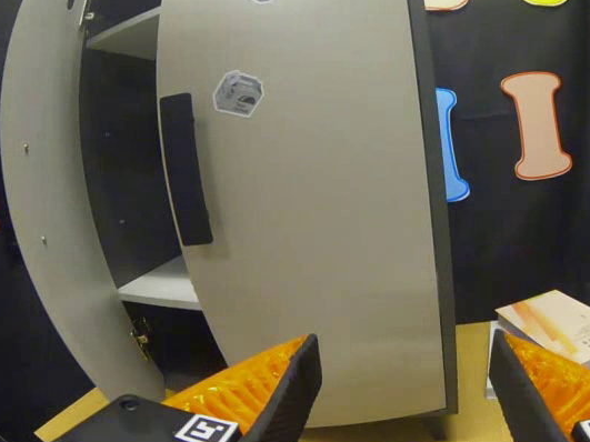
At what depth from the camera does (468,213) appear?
726 mm

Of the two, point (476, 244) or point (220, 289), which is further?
point (476, 244)

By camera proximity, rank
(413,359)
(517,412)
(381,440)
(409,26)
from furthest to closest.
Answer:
(381,440), (413,359), (409,26), (517,412)

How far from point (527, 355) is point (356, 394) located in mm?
306

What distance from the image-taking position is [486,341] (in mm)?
652

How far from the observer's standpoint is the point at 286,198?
30.4 centimetres

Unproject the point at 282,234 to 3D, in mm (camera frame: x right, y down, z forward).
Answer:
(-11, 14, 312)

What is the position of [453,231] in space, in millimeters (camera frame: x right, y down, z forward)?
(352, 31, 739)

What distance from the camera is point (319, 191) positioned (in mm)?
299

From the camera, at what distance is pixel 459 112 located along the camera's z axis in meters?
0.691

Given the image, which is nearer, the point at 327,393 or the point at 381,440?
the point at 327,393

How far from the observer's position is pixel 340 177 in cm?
29.3

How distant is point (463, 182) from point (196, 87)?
0.598 metres

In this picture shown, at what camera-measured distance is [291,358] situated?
0.427ft

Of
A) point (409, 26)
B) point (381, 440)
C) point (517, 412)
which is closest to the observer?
point (517, 412)

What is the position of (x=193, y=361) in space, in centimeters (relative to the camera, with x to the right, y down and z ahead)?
(-20.0, 28.3, 58.7)

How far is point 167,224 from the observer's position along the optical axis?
0.677 m

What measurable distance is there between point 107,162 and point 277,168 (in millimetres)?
376

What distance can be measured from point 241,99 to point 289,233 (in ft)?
0.448

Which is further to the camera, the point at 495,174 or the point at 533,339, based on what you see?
the point at 495,174

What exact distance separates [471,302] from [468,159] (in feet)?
1.301

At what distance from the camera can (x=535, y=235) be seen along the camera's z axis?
709 mm
